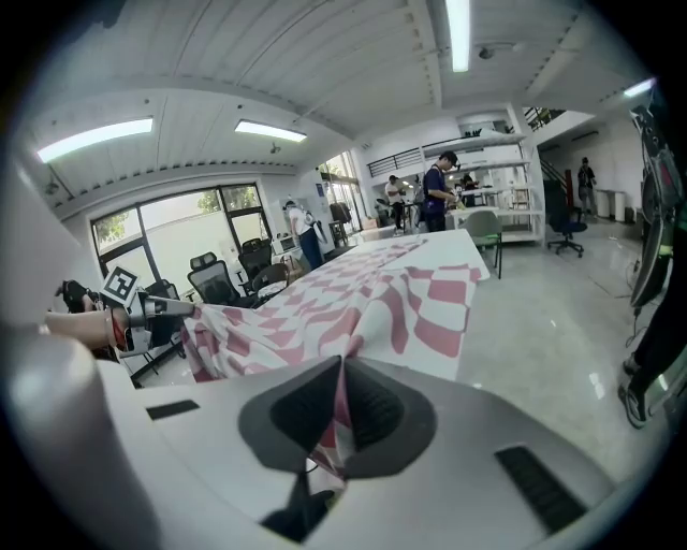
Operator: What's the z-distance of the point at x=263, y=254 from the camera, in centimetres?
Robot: It's about 225.4 centimetres away.
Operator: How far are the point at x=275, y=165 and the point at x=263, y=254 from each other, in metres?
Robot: About 2.785 metres.
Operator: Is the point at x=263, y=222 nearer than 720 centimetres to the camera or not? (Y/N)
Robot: Y
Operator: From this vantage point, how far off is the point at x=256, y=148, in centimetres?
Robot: Around 245.5 centimetres.
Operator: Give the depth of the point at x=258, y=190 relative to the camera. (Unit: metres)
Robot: That's 3.426 metres.
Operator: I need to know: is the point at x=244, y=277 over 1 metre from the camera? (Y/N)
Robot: Y
